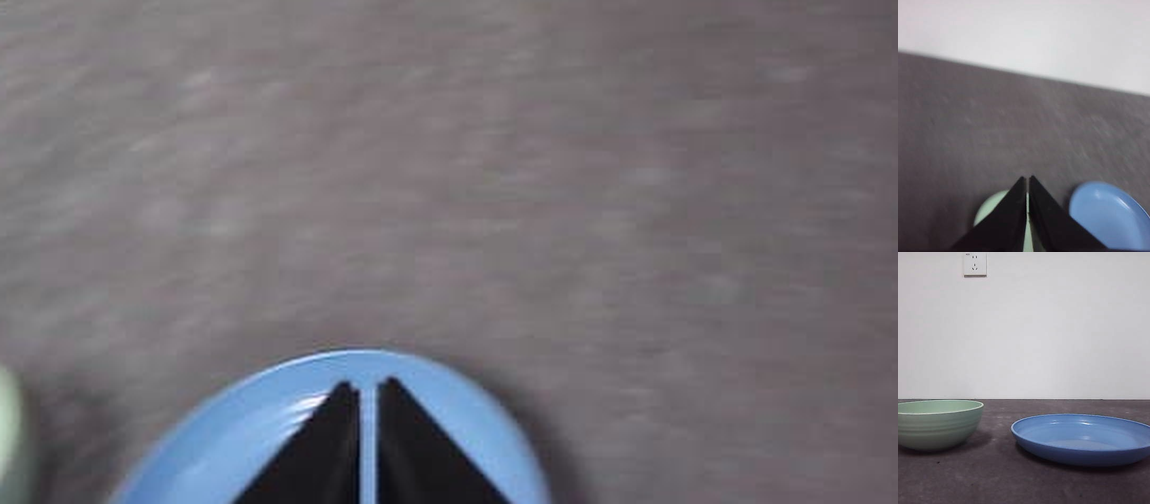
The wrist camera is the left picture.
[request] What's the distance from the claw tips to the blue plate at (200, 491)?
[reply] The distance separating the blue plate at (200, 491) from the fingertips is 32.9 centimetres.
